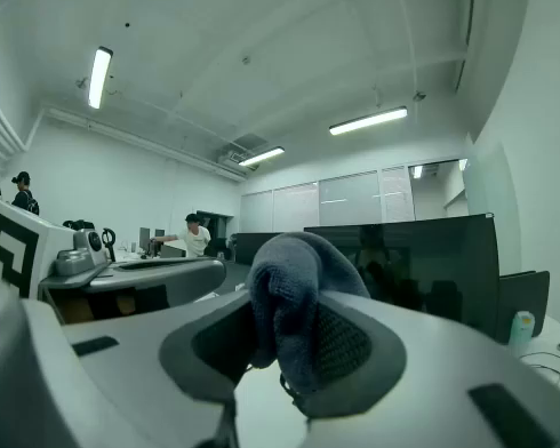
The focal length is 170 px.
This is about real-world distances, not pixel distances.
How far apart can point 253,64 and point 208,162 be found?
2434 millimetres

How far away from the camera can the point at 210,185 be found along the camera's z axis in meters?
4.166

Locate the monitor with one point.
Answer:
(426, 266)

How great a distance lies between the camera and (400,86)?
1.962m

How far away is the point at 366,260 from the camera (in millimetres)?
499

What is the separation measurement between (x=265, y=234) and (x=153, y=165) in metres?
3.460

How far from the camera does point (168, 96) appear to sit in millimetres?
2227

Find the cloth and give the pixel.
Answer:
[288,301]

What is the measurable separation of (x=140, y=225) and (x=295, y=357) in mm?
4005

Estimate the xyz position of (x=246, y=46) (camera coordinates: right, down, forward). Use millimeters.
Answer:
(-454, -2271, 1538)

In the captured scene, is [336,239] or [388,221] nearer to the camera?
[336,239]

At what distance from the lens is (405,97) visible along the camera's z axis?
218.0 centimetres

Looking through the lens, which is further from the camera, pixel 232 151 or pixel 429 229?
pixel 232 151

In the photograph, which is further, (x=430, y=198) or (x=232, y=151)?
(x=232, y=151)

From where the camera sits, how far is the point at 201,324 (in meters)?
0.066

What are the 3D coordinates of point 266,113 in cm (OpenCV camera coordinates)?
(-25.6, -206.2, 284.7)

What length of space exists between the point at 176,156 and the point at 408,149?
4450 mm

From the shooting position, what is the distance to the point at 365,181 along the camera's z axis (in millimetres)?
2778

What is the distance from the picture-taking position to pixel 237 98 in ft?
8.383
